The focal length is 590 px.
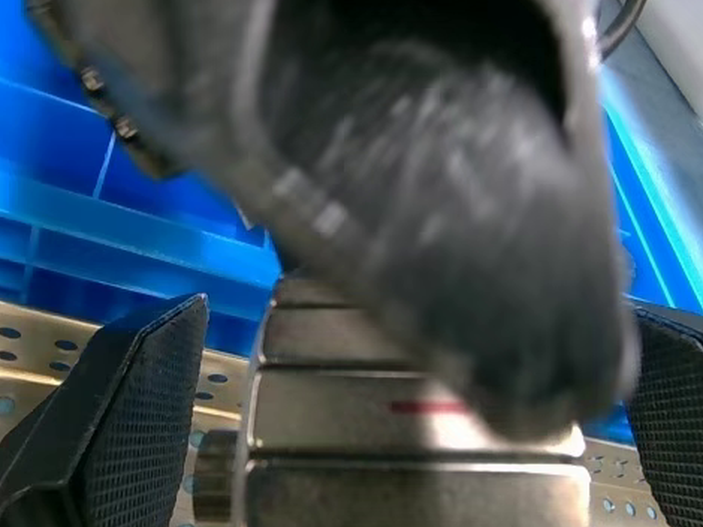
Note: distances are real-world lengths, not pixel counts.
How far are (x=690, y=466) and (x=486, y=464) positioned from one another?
0.036m

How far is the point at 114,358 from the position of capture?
0.072 meters

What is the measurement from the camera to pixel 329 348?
65 millimetres

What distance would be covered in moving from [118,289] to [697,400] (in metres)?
0.146

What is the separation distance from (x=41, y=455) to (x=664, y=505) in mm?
82

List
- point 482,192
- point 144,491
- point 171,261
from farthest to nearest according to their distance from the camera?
point 171,261 → point 144,491 → point 482,192

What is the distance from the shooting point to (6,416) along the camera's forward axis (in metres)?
0.181

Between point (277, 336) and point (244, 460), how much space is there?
14mm

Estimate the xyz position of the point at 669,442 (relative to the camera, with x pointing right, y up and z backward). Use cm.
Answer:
(4.4, -2.5, -8.3)

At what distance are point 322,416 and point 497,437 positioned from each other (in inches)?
0.73

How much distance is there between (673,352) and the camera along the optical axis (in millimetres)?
82

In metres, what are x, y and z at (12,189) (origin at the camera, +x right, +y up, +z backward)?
(-0.087, 0.019, -0.147)

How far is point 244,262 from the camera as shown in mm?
167

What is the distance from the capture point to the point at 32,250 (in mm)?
156

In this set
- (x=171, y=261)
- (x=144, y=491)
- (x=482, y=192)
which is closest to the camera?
(x=482, y=192)

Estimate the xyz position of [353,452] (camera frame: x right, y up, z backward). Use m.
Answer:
(0.000, -0.020, -0.062)

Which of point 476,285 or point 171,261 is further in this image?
point 171,261

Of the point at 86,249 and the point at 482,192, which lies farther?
the point at 86,249

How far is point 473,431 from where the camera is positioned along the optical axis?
0.063 m

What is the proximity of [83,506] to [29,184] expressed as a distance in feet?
0.380

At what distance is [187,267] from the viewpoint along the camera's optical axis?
166 mm

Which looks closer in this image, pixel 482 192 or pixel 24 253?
pixel 482 192

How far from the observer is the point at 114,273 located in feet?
0.542
